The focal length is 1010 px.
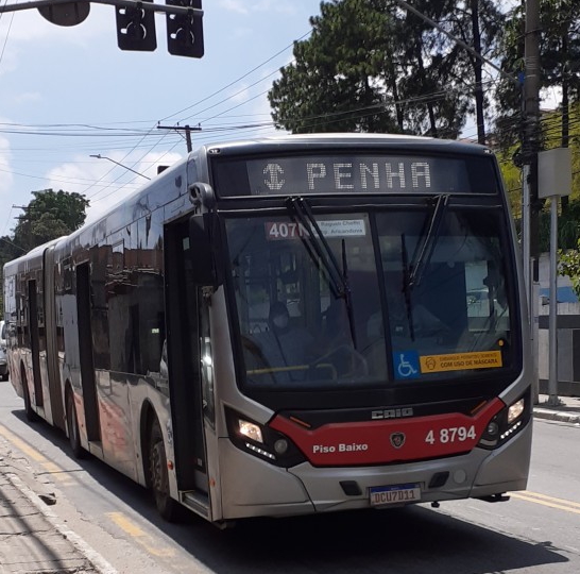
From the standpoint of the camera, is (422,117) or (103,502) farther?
(422,117)

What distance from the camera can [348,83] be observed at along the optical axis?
4511 centimetres

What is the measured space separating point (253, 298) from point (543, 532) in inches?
122

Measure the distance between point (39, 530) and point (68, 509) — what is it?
1.74 meters

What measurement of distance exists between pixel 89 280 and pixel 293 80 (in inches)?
1401

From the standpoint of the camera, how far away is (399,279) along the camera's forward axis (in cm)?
723

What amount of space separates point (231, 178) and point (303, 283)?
93 cm

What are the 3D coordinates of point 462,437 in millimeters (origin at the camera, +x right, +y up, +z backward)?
(1228, -1069, -7186)

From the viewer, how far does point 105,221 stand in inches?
439

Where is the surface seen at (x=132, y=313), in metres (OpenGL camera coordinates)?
(-1.49, -0.25, -9.62)

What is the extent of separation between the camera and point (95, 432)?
41.2ft

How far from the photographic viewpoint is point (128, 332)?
9.89m

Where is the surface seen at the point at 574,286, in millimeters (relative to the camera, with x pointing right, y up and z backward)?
(6062, 12, -21562)

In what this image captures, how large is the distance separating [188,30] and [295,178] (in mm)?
8022

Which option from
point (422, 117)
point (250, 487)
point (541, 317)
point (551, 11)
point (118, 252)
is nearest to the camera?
point (250, 487)

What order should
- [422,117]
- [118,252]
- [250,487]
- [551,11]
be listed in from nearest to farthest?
[250,487] → [118,252] → [551,11] → [422,117]

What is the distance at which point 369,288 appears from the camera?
282 inches

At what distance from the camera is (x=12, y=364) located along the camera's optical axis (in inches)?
828

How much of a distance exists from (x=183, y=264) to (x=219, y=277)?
1.31 meters

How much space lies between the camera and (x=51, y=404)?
52.6 feet

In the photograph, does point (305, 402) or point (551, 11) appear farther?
point (551, 11)

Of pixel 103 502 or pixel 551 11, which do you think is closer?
pixel 103 502

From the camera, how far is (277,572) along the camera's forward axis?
712 centimetres
